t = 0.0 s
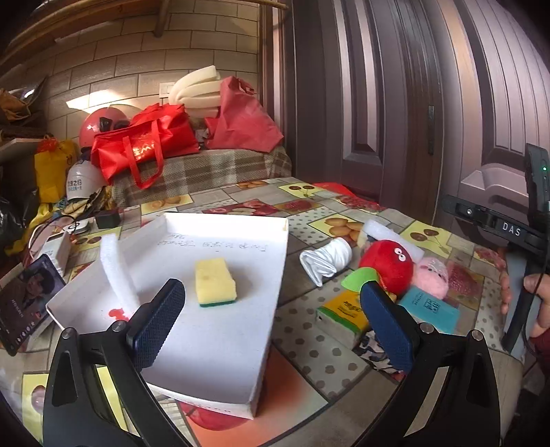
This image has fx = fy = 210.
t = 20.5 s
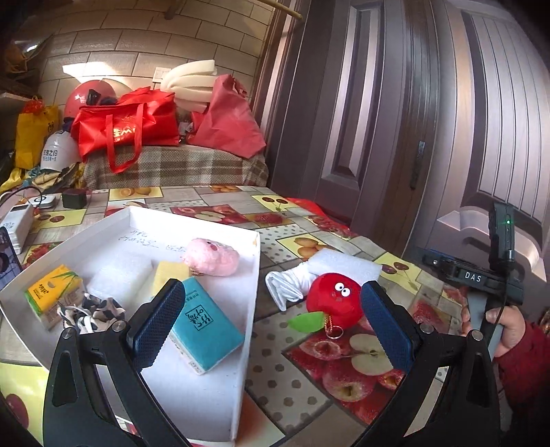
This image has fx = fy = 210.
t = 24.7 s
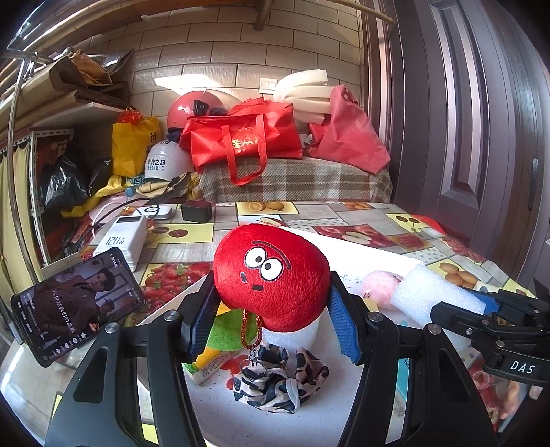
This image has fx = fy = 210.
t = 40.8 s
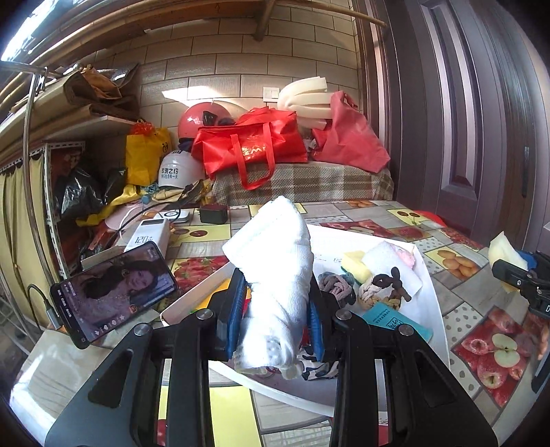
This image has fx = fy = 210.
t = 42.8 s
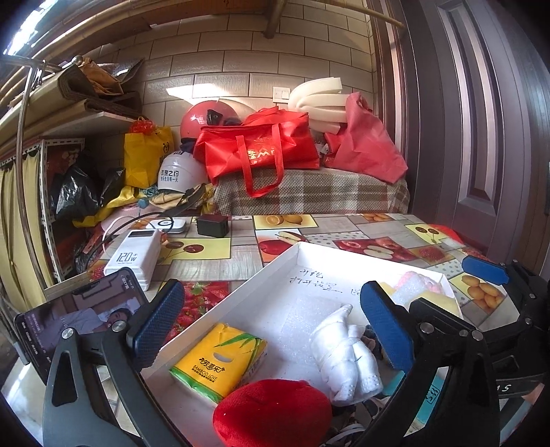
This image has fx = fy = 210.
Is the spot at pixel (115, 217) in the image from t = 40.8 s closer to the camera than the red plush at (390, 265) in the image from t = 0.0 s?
nope
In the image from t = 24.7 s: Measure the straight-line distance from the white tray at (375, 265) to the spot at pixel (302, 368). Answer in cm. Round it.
22
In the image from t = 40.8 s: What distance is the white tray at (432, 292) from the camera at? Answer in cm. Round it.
19
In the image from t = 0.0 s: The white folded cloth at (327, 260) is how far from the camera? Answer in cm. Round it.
26
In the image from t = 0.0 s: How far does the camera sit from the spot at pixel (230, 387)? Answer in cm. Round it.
13
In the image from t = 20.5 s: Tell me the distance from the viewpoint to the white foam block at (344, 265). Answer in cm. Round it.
25
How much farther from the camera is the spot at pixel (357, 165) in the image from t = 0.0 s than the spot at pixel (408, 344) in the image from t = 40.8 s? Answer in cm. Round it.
79
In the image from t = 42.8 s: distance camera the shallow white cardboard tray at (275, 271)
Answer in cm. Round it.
28
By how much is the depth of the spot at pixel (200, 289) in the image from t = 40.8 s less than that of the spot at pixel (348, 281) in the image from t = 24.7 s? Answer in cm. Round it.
7
